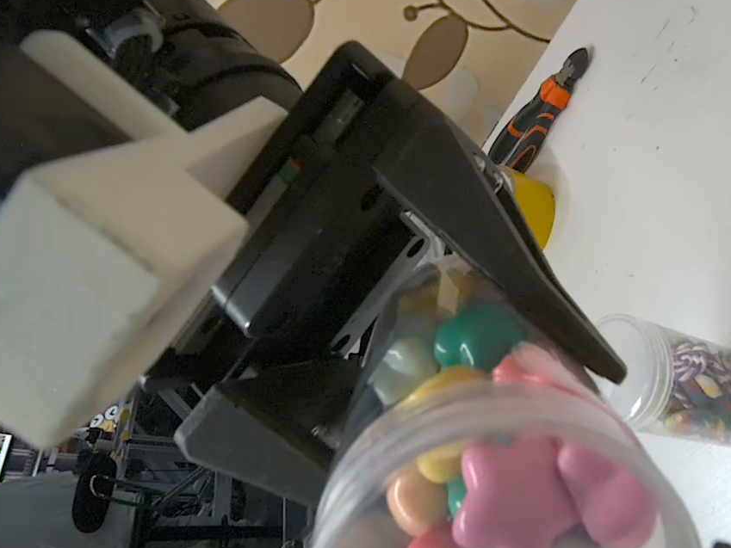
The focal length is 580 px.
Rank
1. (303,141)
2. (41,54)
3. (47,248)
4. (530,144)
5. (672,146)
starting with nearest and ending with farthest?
1. (47,248)
2. (41,54)
3. (303,141)
4. (672,146)
5. (530,144)

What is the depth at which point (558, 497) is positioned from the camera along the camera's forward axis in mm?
98

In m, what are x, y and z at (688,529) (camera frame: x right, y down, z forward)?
(0.051, 0.038, 0.084)

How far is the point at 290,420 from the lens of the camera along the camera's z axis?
15.9 cm

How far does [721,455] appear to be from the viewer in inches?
12.73

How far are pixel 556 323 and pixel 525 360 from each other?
0.057ft

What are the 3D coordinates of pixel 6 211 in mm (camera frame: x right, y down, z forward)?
(-39, -7, 75)

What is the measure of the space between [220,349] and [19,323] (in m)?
0.09

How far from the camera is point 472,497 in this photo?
102 millimetres

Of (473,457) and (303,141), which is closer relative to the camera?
(473,457)

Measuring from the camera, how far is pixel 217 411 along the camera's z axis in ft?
0.51

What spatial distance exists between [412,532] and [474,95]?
688 mm

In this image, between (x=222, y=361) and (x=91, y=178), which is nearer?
(x=91, y=178)

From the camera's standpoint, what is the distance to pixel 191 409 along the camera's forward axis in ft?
0.57

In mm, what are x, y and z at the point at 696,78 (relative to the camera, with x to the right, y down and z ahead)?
(256, -141, 402)

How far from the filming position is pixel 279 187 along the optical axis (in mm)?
154

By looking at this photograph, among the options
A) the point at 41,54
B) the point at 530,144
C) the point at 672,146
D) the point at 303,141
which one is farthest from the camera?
the point at 530,144

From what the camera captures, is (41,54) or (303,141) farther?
(303,141)

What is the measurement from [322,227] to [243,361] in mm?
44

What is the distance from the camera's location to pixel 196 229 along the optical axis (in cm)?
8.7

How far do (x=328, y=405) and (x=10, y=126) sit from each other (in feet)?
0.36

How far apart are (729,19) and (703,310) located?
209 millimetres

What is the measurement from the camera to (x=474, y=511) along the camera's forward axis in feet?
0.33
